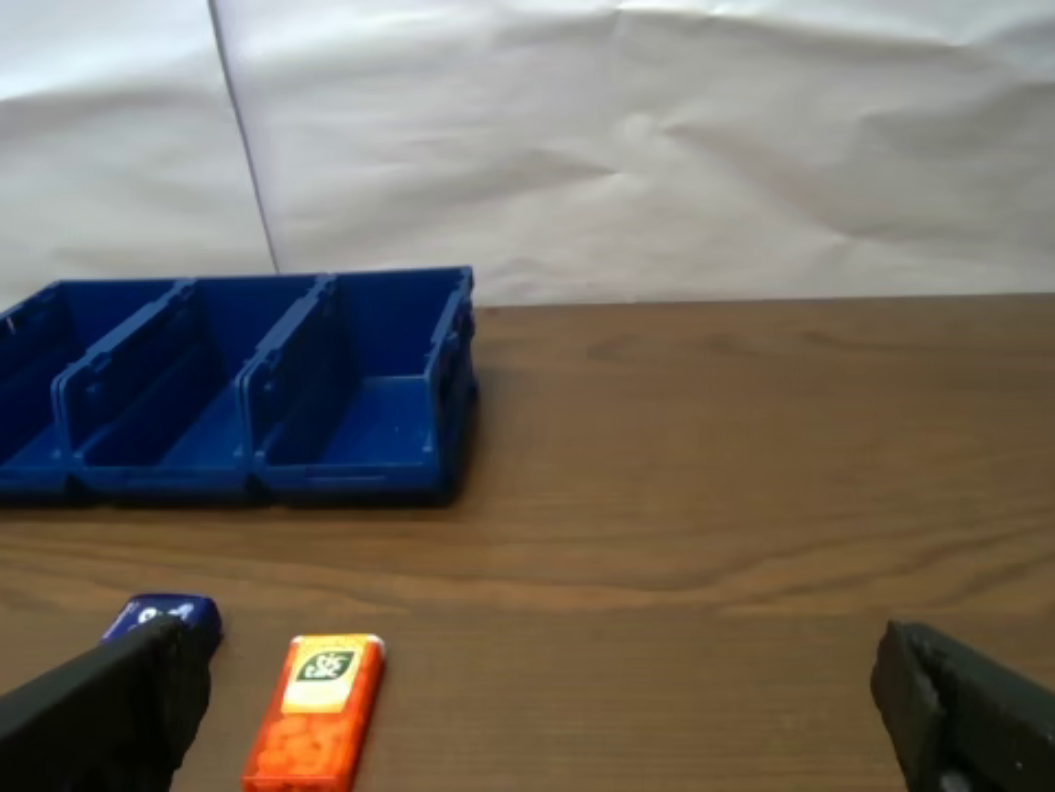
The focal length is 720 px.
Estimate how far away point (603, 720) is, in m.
0.28
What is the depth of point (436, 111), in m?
0.50
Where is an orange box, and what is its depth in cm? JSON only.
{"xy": [304, 751], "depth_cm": 25.7}
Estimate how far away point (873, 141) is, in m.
0.48
